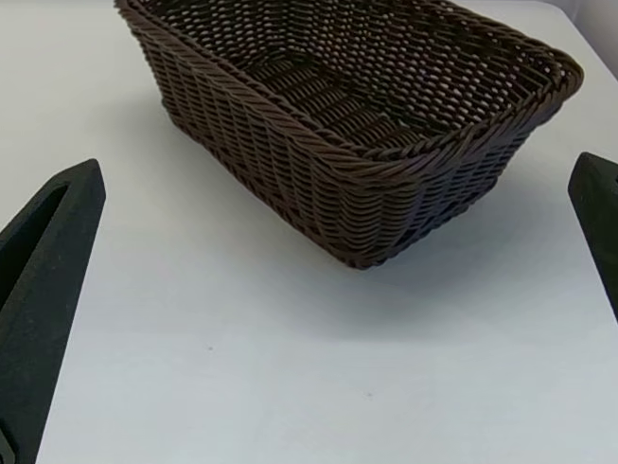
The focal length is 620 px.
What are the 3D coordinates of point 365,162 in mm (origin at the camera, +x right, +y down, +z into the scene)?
(30, -38, 341)

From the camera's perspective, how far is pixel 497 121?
0.38 metres

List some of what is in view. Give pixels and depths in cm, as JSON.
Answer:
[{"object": "dark brown basket", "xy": [350, 98], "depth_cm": 60.1}]

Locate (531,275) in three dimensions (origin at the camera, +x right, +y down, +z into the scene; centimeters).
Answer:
(15.7, 3.1, 45.5)

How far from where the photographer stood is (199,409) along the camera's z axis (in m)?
0.33

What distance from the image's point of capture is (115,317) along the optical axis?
14.70 inches

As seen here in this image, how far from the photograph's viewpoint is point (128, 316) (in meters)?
0.38

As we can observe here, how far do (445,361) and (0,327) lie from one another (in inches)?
13.22

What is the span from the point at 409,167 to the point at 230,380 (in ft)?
0.51

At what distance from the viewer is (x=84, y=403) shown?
32.5 cm

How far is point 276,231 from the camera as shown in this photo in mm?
456

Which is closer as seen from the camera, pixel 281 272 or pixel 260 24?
pixel 281 272

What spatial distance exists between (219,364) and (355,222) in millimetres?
120

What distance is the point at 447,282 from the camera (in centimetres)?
43.8

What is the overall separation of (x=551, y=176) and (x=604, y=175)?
459mm

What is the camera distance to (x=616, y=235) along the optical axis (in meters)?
0.12

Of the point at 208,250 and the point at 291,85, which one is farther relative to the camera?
the point at 291,85

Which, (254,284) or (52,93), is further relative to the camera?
(52,93)
